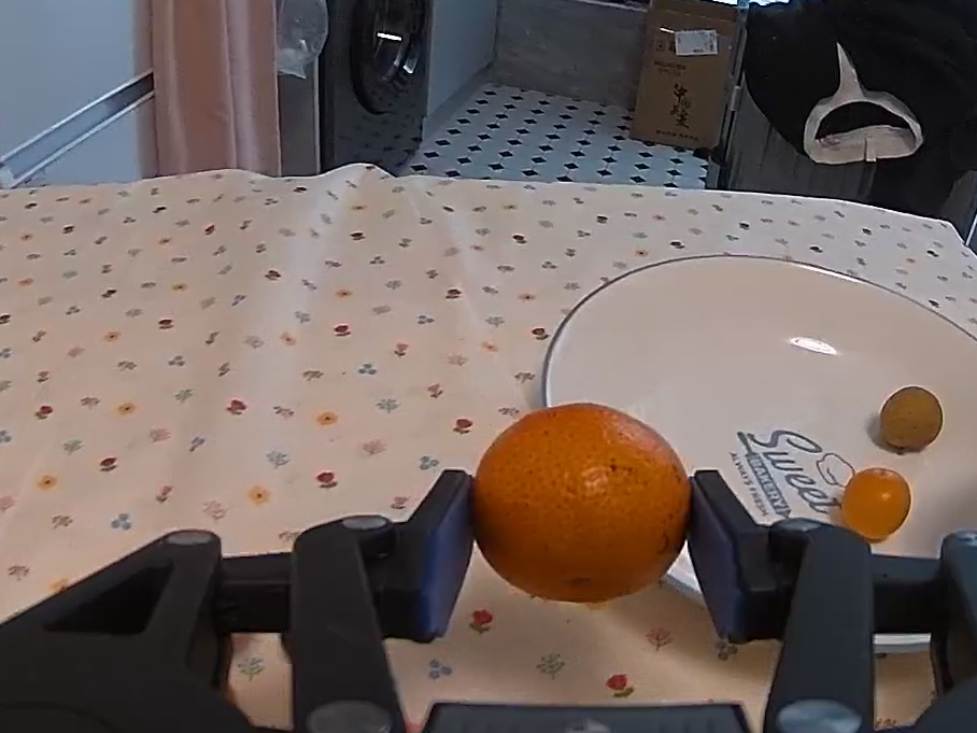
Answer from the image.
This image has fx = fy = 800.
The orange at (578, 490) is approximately 3.8 centimetres in width.
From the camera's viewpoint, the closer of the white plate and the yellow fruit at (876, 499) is the yellow fruit.
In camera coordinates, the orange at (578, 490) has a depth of 13.2 centimetres.
